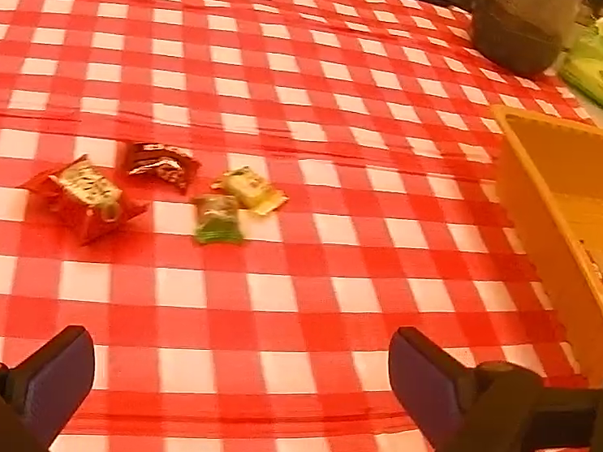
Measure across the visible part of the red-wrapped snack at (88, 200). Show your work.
Physical span ≈ 5.4 cm
Edges: (53, 168), (118, 228)
Span in the image = sqrt((118 - 53)^2 + (228 - 168)^2) = 88 px
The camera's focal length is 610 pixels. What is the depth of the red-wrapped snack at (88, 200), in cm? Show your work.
Distance = focal length * physical span / span in the image = 610 * 5.4 / 88 = 37.4 cm
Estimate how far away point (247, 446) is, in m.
0.279
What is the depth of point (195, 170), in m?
0.419
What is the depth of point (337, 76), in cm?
57.3
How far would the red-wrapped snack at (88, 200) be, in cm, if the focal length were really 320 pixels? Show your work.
Distance = focal length * physical span / span in the image = 320 * 5.4 / 88 = 19.6 cm
